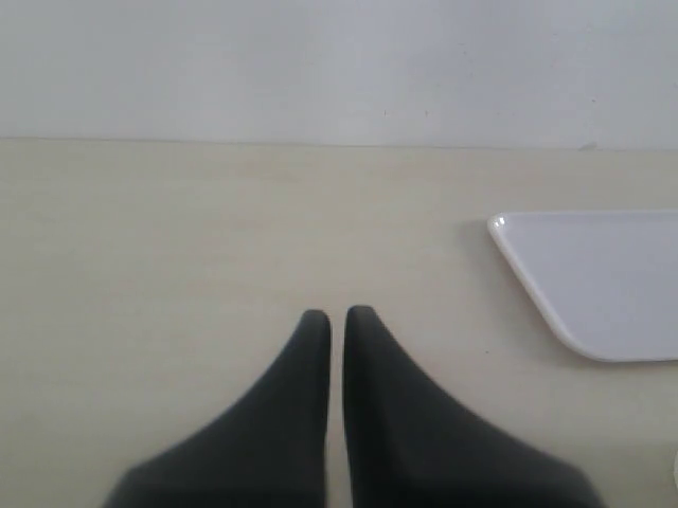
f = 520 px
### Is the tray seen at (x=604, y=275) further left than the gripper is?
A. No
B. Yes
A

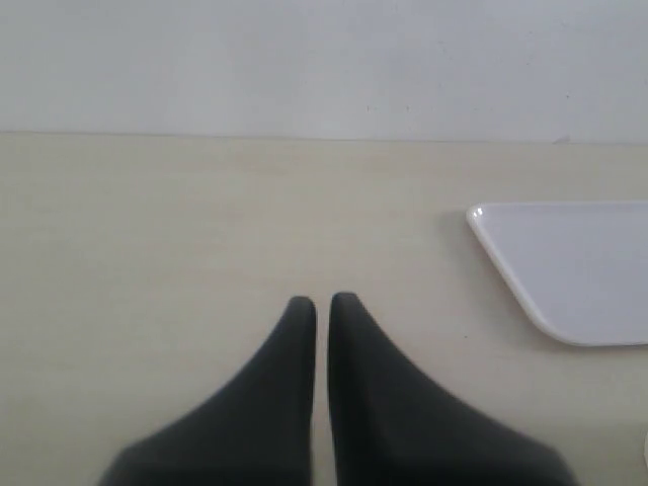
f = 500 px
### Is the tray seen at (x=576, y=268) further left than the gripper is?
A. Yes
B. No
B

